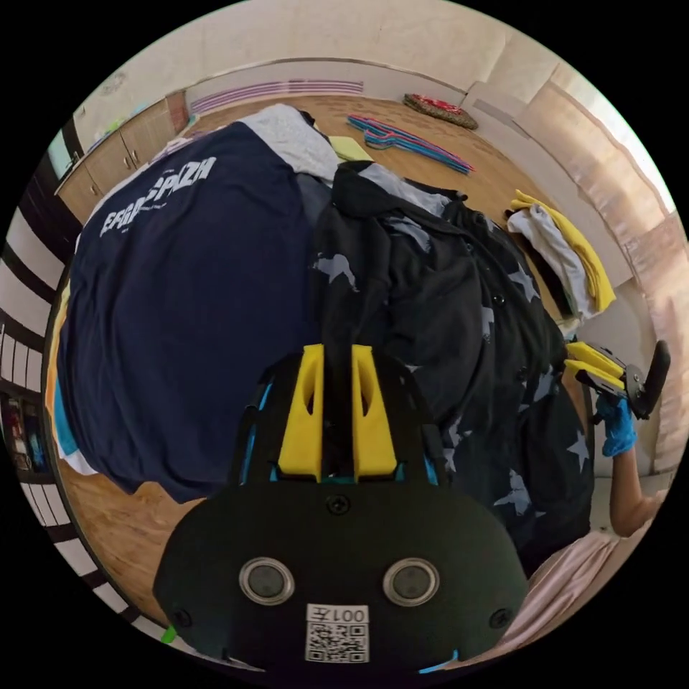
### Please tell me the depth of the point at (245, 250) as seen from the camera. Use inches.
7.2

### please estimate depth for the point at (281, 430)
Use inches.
2.8

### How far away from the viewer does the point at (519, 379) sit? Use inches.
7.8

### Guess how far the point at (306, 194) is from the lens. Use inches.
9.2

